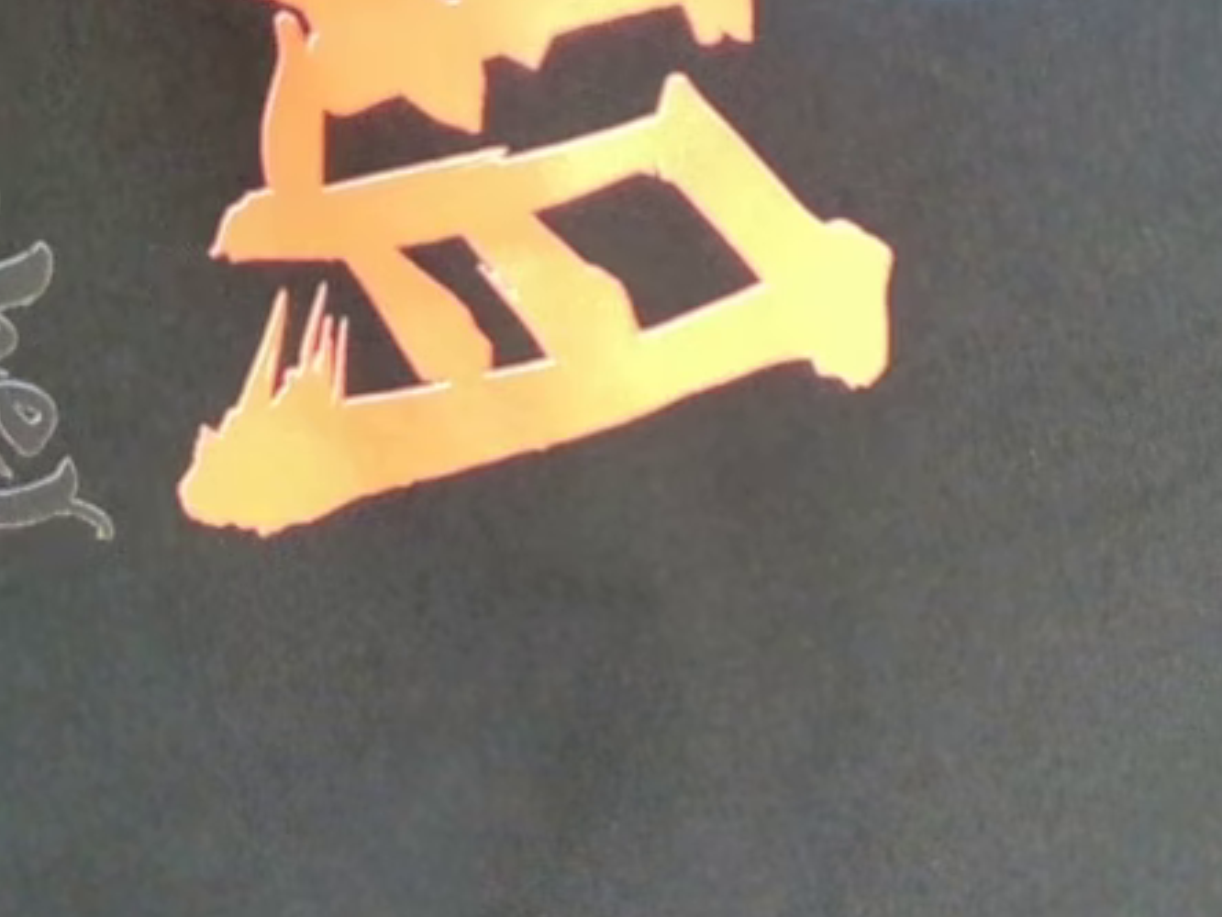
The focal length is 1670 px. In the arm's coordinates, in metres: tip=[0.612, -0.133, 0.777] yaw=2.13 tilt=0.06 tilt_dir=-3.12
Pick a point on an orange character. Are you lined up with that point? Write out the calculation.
Orange character: at (516, 304)
Going straight down, the gripper lands at: (557, 518)
Gap right in the image ≈ -0.005 m
Gap up in the image ≈ 0.024 m
Image right, in the arm's axes = (cos(yaw), sin(yaw)) = (cos(2.13), sin(2.13)) = (-0.531, 0.848)
Image up, in the arm's axes = (-sin(yaw), cos(yaw)) = (-0.848, -0.531)
Move = gap right * image right + gap up * image up = -0.005 * (-0.531, 0.848) + 0.024 * (-0.848, -0.531) = (-0.018, -0.017) m
Goal = tip + move = (0.612, -0.133) + (-0.018, -0.017) = (0.594, -0.150) m
Distance to move = sqrt((-0.018)^2 + (-0.017)^2) = 0.025 m
Lined up (within 0.02 m)? 0.025 >= 0.02, so no
